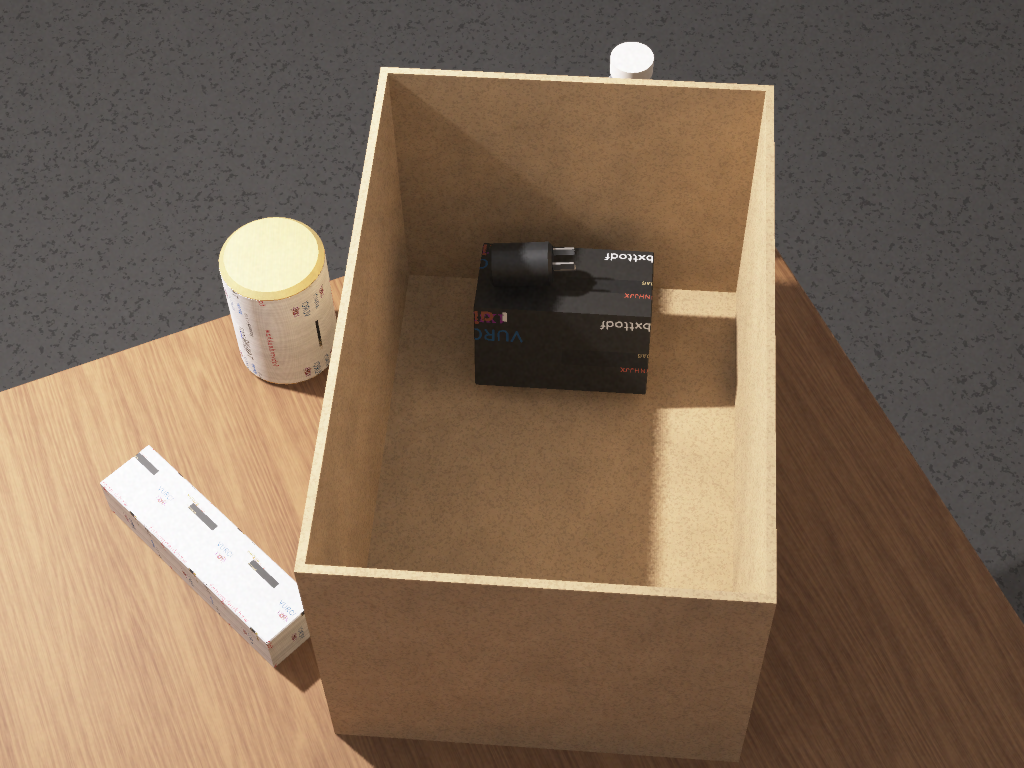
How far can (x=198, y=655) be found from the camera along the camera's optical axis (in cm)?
115.1

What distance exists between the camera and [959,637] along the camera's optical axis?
114.9cm

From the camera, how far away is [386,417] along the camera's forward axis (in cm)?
124.2

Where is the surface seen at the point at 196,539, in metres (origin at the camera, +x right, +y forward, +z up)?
(-0.211, 1.158, -0.104)

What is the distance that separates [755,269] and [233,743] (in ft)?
1.501

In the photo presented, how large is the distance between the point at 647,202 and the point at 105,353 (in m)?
1.102

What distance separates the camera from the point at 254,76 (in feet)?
7.929

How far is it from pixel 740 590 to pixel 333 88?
1.461m

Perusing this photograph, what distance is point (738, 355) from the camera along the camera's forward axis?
1.244m

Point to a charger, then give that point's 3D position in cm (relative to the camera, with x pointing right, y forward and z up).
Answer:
(526,263), at (1.0, 118.9, 8.3)

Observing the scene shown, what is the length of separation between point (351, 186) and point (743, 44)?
0.597 meters

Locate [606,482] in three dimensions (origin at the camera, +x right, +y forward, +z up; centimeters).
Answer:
(6.7, 121.8, -6.9)

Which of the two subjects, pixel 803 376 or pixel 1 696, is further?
pixel 803 376

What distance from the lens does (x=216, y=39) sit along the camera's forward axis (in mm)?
2459

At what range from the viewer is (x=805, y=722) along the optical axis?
111.7cm

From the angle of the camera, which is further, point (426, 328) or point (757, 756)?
point (426, 328)

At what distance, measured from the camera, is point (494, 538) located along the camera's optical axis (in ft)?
3.918

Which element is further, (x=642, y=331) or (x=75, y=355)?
(x=75, y=355)
